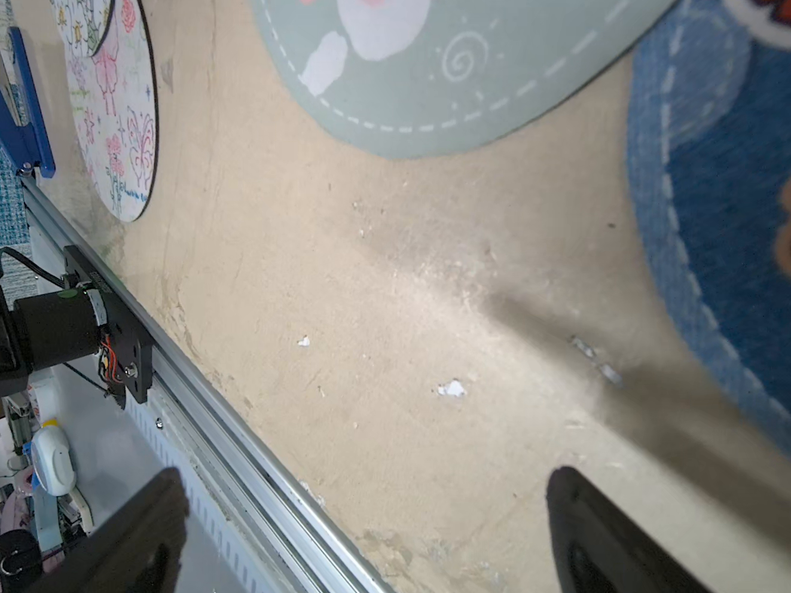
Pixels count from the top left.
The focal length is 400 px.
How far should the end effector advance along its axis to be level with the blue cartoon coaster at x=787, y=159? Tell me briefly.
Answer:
Approximately 1.7 cm.
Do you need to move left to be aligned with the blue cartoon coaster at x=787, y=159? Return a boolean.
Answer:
False
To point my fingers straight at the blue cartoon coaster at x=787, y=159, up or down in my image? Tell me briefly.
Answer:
Up, in its own frame.
